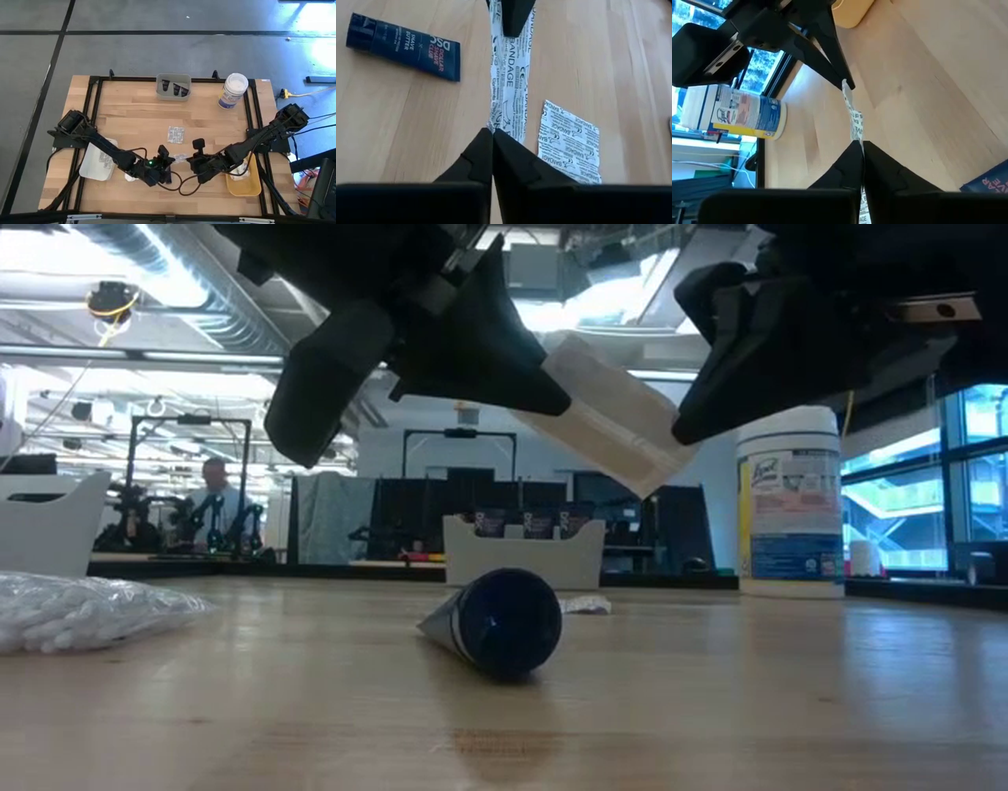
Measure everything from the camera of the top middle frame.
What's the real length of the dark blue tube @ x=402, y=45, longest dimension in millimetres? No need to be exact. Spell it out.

one hundred two millimetres

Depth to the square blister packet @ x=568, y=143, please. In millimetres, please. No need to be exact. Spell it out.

two hundred fifty-four millimetres

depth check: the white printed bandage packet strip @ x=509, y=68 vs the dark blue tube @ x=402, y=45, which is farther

the dark blue tube

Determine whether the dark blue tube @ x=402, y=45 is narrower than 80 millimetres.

yes

